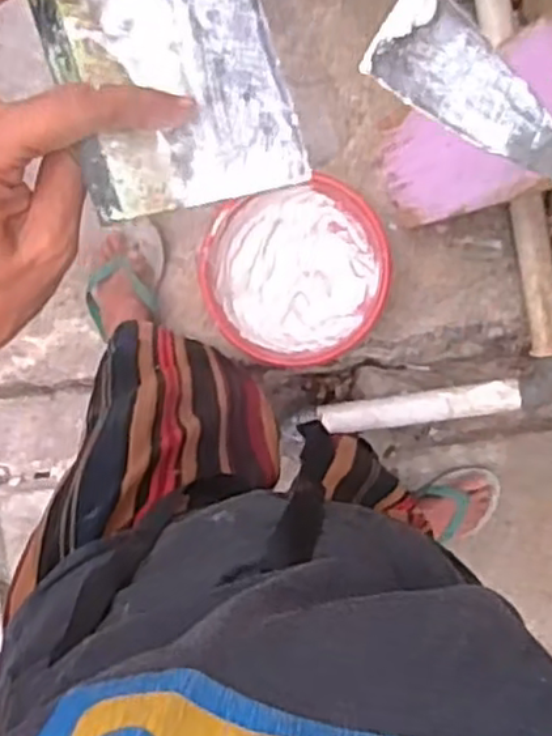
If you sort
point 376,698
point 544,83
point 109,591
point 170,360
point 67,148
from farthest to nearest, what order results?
1. point 170,360
2. point 544,83
3. point 109,591
4. point 67,148
5. point 376,698

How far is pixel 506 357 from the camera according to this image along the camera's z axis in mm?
1262

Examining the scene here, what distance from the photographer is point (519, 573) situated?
1307 millimetres

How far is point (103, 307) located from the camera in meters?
1.242

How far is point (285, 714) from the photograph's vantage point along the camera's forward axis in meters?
0.264

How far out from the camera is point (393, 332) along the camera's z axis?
1275mm

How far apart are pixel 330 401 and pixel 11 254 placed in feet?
3.285

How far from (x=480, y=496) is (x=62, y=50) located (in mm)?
1073

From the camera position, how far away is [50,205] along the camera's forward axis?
0.321 meters

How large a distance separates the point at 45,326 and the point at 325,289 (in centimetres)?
41.2

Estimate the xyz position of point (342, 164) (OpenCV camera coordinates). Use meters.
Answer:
(0.093, -0.284, 1.237)

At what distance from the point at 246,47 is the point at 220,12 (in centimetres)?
1.6

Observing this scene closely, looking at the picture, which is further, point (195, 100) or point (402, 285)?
point (402, 285)

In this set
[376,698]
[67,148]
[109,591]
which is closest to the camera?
[376,698]

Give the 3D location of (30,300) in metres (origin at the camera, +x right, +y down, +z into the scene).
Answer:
(-0.092, -0.025, 0.331)

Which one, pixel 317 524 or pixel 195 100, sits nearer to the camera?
pixel 195 100

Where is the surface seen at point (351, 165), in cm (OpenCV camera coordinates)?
(10.6, -28.2, 123.7)

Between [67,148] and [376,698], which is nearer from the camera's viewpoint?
[376,698]

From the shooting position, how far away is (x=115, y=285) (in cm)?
123.0

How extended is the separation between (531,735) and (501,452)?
1070mm

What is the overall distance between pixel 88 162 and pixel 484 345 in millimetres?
1019

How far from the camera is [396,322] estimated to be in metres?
1.269

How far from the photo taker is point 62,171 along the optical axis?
322 millimetres
